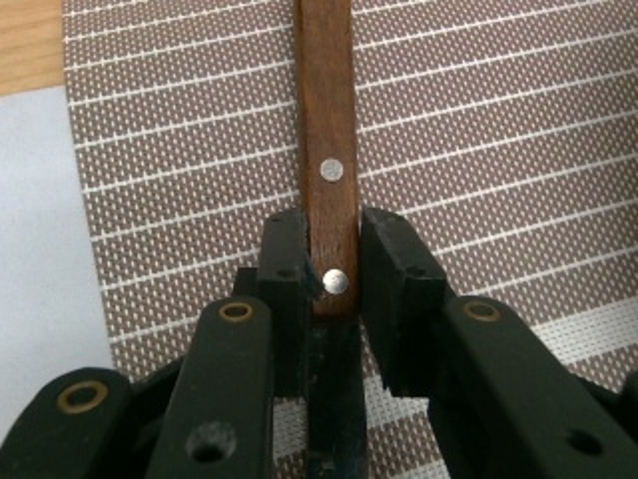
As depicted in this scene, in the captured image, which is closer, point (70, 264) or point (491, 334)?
point (491, 334)

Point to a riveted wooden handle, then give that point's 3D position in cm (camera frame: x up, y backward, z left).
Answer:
[327, 140], at (2.3, -10.0, -0.2)

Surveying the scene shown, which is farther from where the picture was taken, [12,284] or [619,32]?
[619,32]

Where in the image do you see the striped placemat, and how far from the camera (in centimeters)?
[513, 150], 12.8 centimeters

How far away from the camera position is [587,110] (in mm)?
134

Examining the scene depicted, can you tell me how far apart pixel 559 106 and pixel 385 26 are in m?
0.057

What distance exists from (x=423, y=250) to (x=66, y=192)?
0.297 feet

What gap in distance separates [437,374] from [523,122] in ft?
0.288

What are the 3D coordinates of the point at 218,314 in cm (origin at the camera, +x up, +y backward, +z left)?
(-1.2, -6.9, 1.6)

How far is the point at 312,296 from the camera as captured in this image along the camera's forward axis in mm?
92

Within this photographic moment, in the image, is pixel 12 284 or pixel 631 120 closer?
pixel 12 284

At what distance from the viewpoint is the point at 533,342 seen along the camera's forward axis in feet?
0.219

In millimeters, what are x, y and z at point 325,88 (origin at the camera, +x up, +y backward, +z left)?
(36, -103, -1)

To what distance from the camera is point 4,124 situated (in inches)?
4.34

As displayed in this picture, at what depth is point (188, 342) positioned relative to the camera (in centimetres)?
10.4

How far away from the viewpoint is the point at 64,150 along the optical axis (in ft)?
0.364

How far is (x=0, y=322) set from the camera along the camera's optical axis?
0.099m

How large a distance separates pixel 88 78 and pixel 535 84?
0.428ft

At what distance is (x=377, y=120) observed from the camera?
4.92 inches
